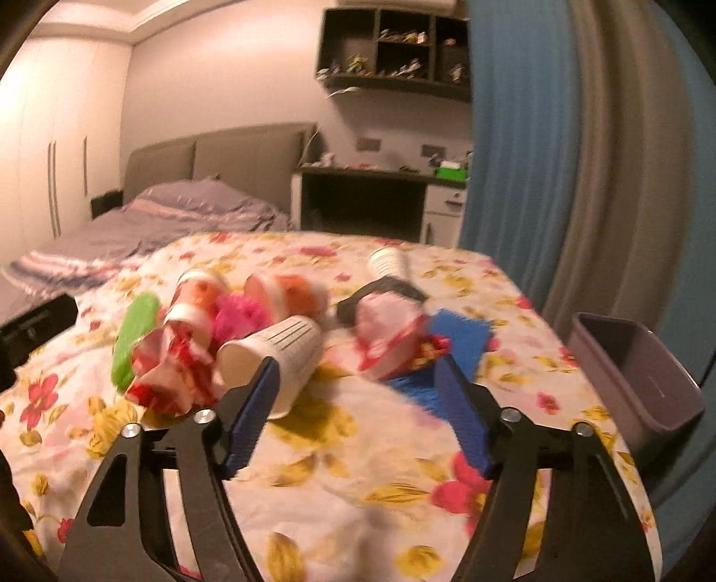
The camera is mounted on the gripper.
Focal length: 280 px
1. Which has the larger depth value, pixel <179, 117> or pixel <319, 314>?
Pixel <179, 117>.
2. Compute the depth of pixel <547, 140> in camera coordinates.
0.537 m.
3. Pixel <270, 118> vs pixel <292, 310>: is the first one farther from the camera? Reply YES or NO.
YES.
4. What distance separates pixel <312, 430> from the camera?
0.197 m.
5. How far back from the lens is pixel <437, 424>?
0.208 m.
6. If you stretched a string from pixel <270, 118> straight to pixel <312, 430>, how long would it be?
2.174 m.
